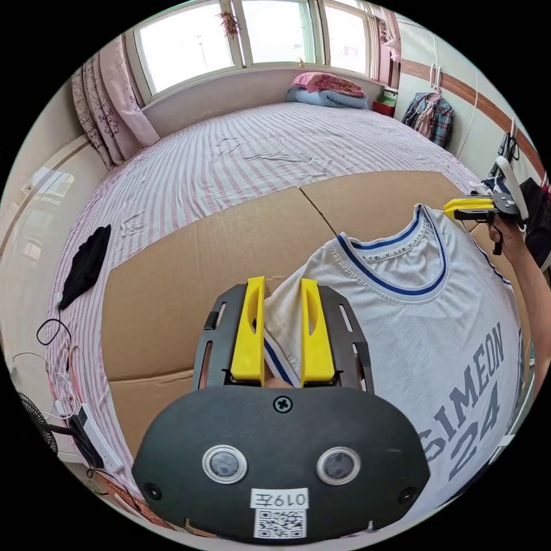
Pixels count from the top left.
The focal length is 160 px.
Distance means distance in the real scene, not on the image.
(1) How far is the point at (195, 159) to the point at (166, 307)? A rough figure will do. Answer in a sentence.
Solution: The Euclidean distance from the point at (195, 159) to the point at (166, 307) measures 0.74 metres.
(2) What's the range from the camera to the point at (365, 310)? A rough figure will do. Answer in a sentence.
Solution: The estimated depth of the point at (365, 310) from the camera is 0.22 metres.
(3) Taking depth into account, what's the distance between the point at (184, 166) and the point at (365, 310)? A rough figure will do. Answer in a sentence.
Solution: A string stretched from the point at (184, 166) to the point at (365, 310) would measure 0.88 metres.
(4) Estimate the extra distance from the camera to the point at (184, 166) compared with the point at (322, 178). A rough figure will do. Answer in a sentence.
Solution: Subtracting the depth of the point at (322, 178) from that of the point at (184, 166) gives 0.15 metres.
